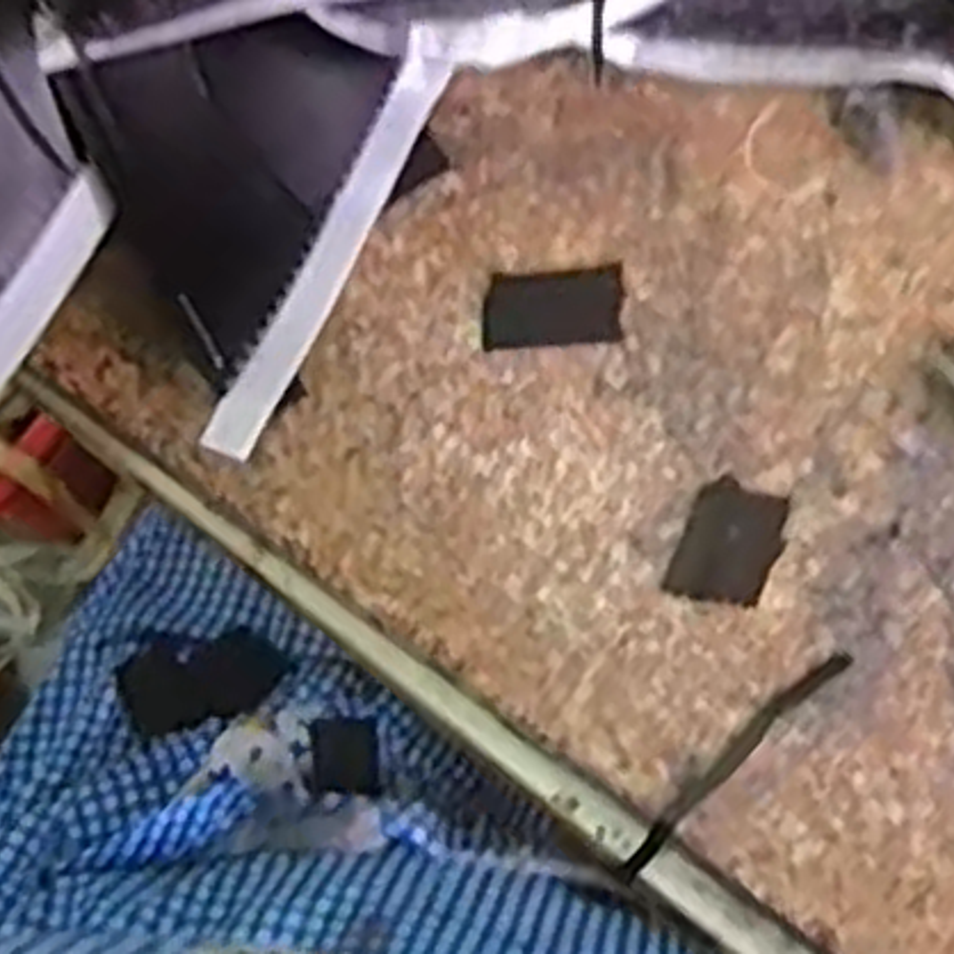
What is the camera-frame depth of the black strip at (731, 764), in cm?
44.6
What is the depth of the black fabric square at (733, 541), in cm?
46.0
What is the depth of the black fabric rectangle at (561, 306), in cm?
48.7
